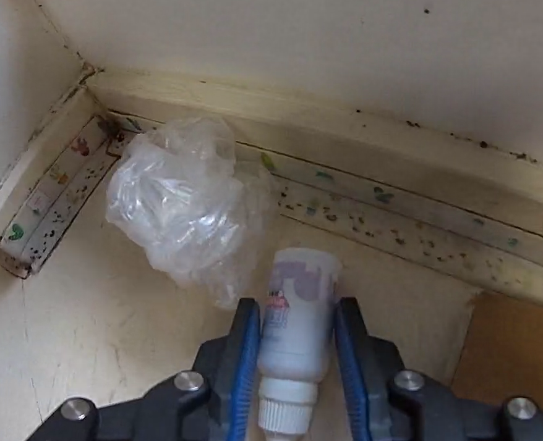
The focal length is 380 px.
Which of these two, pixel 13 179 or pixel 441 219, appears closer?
pixel 441 219

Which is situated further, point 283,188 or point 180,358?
point 283,188

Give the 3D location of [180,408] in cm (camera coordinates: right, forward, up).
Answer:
(-2.0, 7.2, -4.0)

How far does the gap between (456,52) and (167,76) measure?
132 millimetres

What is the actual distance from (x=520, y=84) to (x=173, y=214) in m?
0.10

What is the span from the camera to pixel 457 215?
12.6 cm

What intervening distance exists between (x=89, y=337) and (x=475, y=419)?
165 millimetres

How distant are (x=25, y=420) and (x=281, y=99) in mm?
207

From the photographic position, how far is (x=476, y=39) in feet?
0.26

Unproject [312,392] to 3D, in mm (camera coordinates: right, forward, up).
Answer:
(12, 110, -54)

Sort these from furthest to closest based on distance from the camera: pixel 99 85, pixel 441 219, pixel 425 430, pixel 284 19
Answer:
pixel 99 85
pixel 441 219
pixel 284 19
pixel 425 430

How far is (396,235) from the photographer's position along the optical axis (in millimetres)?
142

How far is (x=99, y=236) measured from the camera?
0.623 feet

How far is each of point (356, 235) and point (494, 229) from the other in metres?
0.05

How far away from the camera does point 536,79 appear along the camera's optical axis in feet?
0.25

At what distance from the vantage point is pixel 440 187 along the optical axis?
121 mm

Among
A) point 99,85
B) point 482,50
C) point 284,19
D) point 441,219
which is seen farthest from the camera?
point 99,85

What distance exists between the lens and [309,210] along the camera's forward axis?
6.23 inches

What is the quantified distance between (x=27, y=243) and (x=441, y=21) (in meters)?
0.23

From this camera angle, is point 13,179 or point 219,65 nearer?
point 219,65

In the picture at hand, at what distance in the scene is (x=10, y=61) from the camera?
15.5cm

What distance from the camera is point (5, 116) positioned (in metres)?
0.17

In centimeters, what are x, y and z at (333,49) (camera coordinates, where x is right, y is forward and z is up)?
(1.9, 10.9, 5.4)
